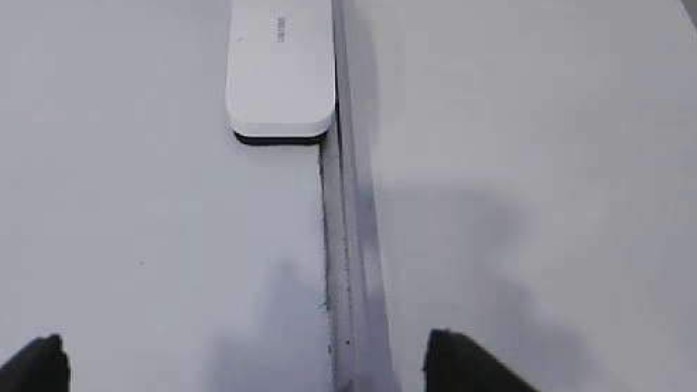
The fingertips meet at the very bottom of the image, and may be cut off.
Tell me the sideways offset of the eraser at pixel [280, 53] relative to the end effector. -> Right by 2.7 cm.
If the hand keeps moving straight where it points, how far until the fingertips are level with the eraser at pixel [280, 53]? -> 30.9 cm.
